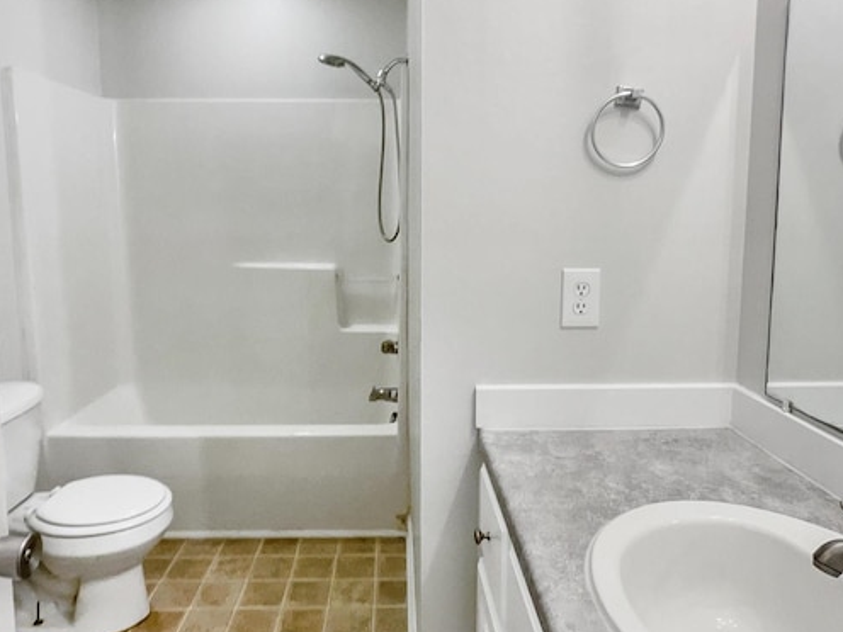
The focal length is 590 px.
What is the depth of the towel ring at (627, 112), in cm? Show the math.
Opposite edges: (624, 87), (624, 177)
Real span: about 18.5 cm
Span in pixels = 177 - 87 = 90 px
Distance from the camera = focal length * real span / span in pixels = 590 * 18.5 / 90 = 121.3 cm
